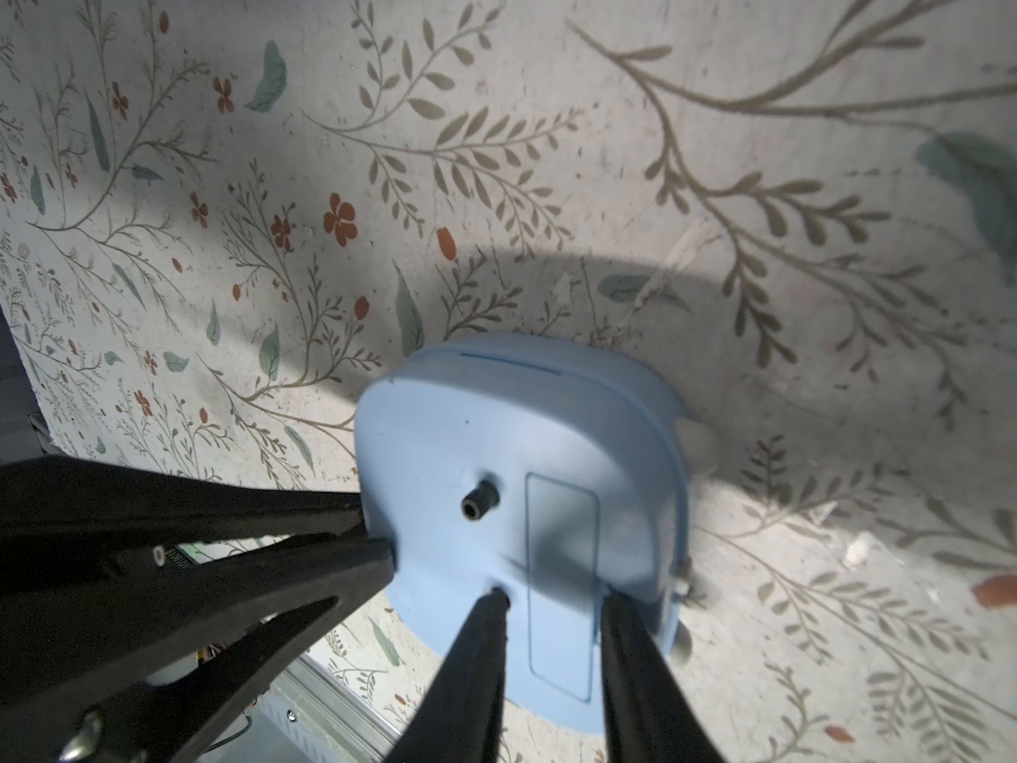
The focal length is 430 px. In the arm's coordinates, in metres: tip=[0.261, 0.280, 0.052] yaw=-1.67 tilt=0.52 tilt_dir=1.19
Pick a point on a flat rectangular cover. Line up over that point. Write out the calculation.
Flat rectangular cover: pixel (562, 561)
Spot straight below the gripper: (569, 599)
Offset right in the picture ≈ -0.002 m
Offset up in the picture ≈ 0.010 m
Picture right, in the arm's axes = (cos(yaw), sin(yaw)) = (cos(-1.67), sin(-1.67)) = (-0.099, -0.995)
Picture up, in the arm's axes = (-sin(yaw), cos(yaw)) = (0.995, -0.099)
Move = offset right × picture right + offset up × picture up = -0.002 × (-0.099, -0.995) + 0.010 × (0.995, -0.099) = (0.010, 0.001) m
Target = tip + move = (0.261, 0.280) + (0.010, 0.001) = (0.271, 0.281) m
Distance to move = √(0.010² + 0.001²) = 0.010 m
Lined up to begin with (within 0.02 m)? 0.010 < 0.02, so yes
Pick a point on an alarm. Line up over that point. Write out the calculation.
Alarm: pixel (524, 449)
Spot straight below the gripper: (569, 599)
Offset right in the picture ≈ -0.010 m
Offset up in the picture ≈ 0.034 m
Picture right, in the arm's axes = (cos(yaw), sin(yaw)) = (cos(-1.67), sin(-1.67)) = (-0.099, -0.995)
Picture up, in the arm's axes = (-sin(yaw), cos(yaw)) = (0.995, -0.099)
Move = offset right × picture right + offset up × picture up = -0.010 × (-0.099, -0.995) + 0.034 × (0.995, -0.099) = (0.035, 0.007) m
Target = tip + move = (0.261, 0.280) + (0.035, 0.007) = (0.296, 0.287) m
Distance to move = √(0.035² + 0.007²) = 0.036 m
Lined up to begin with (within 0.02 m)? 0.036 ≥ 0.02, so no
